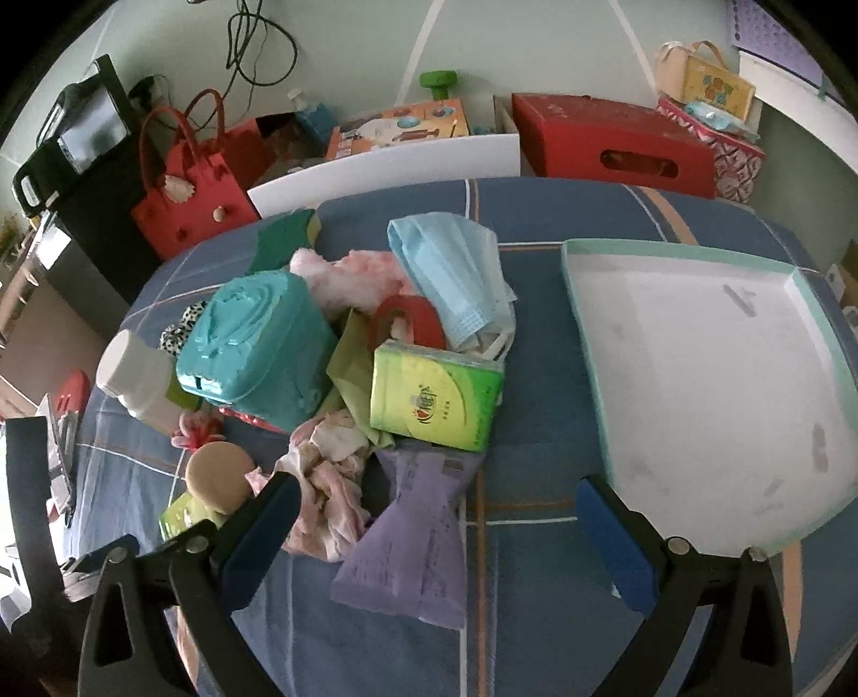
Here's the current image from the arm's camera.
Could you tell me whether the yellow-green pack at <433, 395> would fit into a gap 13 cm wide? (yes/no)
Yes.
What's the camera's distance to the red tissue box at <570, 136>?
Around 34.7 cm.
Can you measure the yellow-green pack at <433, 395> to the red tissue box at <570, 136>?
Around 44.5 cm.
